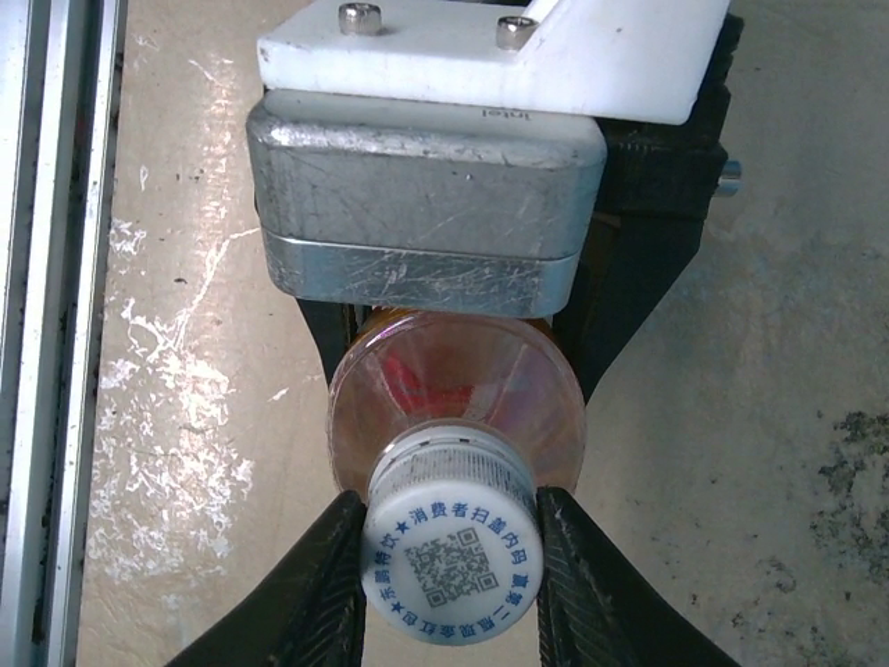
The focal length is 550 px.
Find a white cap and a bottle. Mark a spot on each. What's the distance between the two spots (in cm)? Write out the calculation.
White cap: at (452, 549), depth ≈ 8.3 cm
Bottle: at (477, 424), depth ≈ 9.7 cm
Gap in the image plane ≈ 1.7 cm
Depth gap = 9.7 - 8.3 = 1.4 cm
Total distance = sqrt(gap in the image plane^2 + depth gap^2) = sqrt(1.7^2 + 1.4^2) = 2.2 cm
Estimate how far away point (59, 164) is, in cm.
26.3
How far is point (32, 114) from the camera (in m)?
0.26
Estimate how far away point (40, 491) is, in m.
0.27
